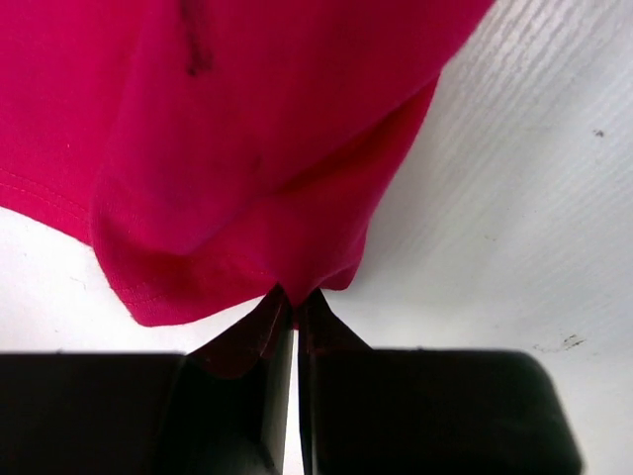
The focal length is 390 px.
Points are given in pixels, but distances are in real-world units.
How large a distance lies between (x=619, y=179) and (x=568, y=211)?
0.014m

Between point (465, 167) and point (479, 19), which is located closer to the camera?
point (479, 19)

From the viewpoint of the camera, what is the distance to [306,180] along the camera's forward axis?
109 mm

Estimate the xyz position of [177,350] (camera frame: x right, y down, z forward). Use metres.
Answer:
(-0.071, 0.056, 0.202)

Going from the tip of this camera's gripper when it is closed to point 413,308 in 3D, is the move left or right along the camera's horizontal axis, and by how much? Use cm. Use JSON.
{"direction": "right", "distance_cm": 4.4}

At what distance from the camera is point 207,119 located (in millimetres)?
103

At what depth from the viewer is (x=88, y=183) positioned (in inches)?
5.03

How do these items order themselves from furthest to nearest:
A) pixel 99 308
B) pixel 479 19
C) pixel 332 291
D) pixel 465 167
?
pixel 99 308 > pixel 332 291 > pixel 465 167 > pixel 479 19

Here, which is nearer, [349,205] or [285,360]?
[285,360]

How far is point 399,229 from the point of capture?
0.123 meters

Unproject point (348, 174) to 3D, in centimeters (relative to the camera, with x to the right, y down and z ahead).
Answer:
(1.0, -1.9, 10.5)

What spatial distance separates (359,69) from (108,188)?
0.286ft

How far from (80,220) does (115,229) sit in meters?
0.020

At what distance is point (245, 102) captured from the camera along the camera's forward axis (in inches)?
3.92

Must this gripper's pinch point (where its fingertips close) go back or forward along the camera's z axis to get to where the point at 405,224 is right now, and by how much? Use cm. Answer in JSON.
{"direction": "back", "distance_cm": 2.8}

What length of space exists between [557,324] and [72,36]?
17.5 centimetres

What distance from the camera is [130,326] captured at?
195mm

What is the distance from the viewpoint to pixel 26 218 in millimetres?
155

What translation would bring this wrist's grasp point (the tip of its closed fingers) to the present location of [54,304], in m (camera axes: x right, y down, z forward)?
(-0.126, 0.014, 0.046)

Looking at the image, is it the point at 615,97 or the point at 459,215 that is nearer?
the point at 615,97

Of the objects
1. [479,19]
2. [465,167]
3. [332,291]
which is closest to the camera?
[479,19]

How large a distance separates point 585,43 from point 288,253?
8.9 cm

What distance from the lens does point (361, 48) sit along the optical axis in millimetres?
87

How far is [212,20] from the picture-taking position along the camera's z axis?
88mm

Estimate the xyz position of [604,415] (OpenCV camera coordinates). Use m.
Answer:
(0.129, 0.076, 0.169)

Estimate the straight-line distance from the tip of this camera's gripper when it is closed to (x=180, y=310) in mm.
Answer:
48

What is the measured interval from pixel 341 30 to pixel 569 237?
0.088 metres
